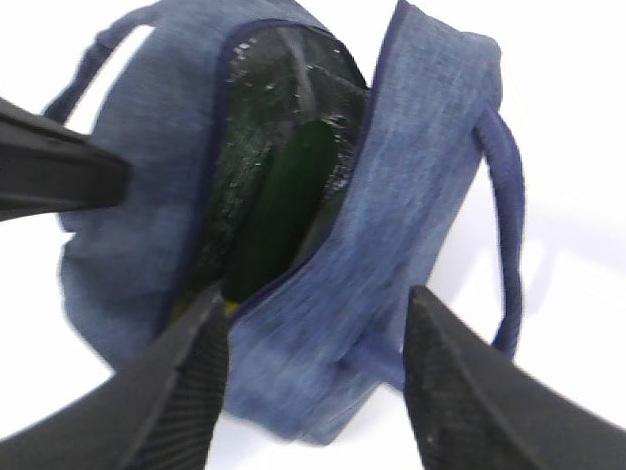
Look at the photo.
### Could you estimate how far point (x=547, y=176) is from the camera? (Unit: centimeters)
39.8 centimeters.

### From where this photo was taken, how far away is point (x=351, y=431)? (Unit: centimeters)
34.9 centimeters.

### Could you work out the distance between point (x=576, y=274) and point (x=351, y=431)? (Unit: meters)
0.199 meters.

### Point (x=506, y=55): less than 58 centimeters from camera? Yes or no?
Yes.

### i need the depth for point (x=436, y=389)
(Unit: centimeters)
9.2 centimeters.

